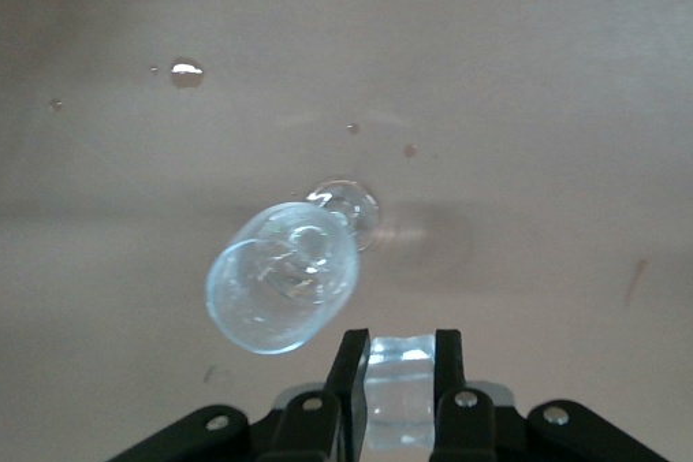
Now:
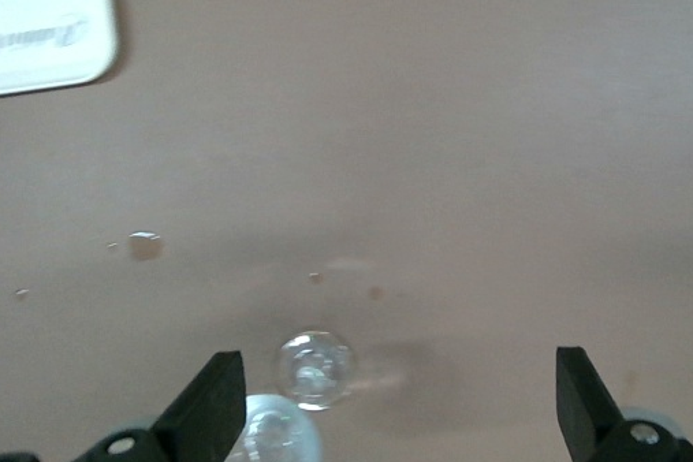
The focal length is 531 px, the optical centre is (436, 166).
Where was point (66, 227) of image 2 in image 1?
[107, 43]
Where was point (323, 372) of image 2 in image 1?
[348, 220]
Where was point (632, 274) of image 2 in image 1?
[659, 166]
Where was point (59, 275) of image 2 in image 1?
[96, 91]
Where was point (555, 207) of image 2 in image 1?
[598, 91]
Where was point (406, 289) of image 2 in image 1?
[441, 150]
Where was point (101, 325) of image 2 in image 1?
[134, 147]
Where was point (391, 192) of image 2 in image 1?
[440, 52]
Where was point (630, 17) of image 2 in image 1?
out of view
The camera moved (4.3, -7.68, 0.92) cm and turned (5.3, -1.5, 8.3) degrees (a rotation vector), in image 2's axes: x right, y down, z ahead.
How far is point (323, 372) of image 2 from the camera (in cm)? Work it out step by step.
Same point in image 1: (348, 220)
Lens distortion: small
With the camera's turn undone = (348, 220) rotated by (-5.3, 1.5, -8.3) degrees = (373, 281)
Shift in y = 281 − 372 = -91 px
Pixels from centre = 281 − 166 = 115 px
Depth = (focal length × move down − pixels from centre × move ahead) / shift = (531 × (-7.68) − 115 × 0.92) / (-91) = (-4078.08 − 105.8) / (-91) = -4183.88 / (-91) = 46.0 cm
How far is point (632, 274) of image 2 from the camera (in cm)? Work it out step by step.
Same point in image 1: (659, 166)
Lens distortion: small
With the camera's turn undone = (659, 166) rotated by (-5.3, 1.5, -8.3) degrees = (677, 182)
Shift in y = 182 − 274 = -92 px
Pixels from centre = 182 − 166 = 16 px
Depth = (focal length × move down − pixels from centre × move ahead) / shift = (531 × (-7.68) − 16 × 0.92) / (-92) = (-4078.08 − 14.72) / (-92) = -4092.8 / (-92) = 44.5 cm
